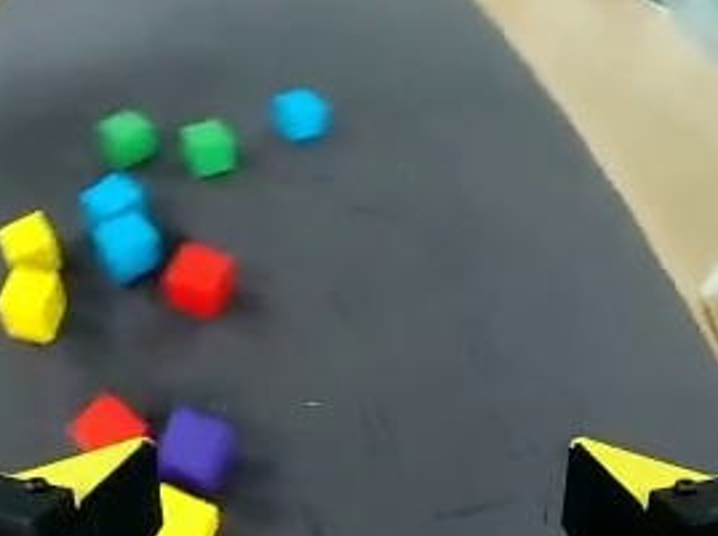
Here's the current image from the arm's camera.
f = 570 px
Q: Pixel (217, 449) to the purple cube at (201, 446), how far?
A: 0.8 cm
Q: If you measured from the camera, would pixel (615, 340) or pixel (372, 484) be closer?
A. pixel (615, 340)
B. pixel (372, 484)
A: B.
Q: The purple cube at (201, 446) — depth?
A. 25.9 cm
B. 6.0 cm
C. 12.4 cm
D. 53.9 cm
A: A.
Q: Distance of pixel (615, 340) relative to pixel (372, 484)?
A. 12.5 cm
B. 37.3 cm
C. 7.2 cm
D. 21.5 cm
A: D.
